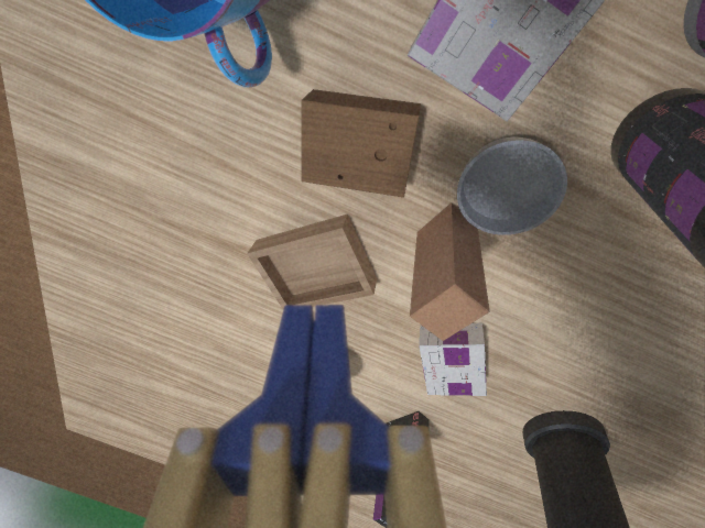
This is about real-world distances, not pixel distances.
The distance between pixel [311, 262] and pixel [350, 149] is 5.2 inches.
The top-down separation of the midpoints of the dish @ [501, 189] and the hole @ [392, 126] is 3.9 inches.
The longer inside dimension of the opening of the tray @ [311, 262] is 3.3 inches.
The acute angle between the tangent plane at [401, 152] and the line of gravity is 90 degrees.
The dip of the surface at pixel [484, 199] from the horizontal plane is 0 degrees.
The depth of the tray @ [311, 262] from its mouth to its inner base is 0.7 inches.
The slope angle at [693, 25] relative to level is 89 degrees.
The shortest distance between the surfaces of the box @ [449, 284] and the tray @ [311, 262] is 2.1 inches.
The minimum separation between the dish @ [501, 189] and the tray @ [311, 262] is 3.7 inches.
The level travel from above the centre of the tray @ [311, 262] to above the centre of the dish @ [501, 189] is 7.2 inches.
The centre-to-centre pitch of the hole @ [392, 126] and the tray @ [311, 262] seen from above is 6.2 inches.
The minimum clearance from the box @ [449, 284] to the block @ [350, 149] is 1.5 inches.
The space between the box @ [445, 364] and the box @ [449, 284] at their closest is 3.5 inches.
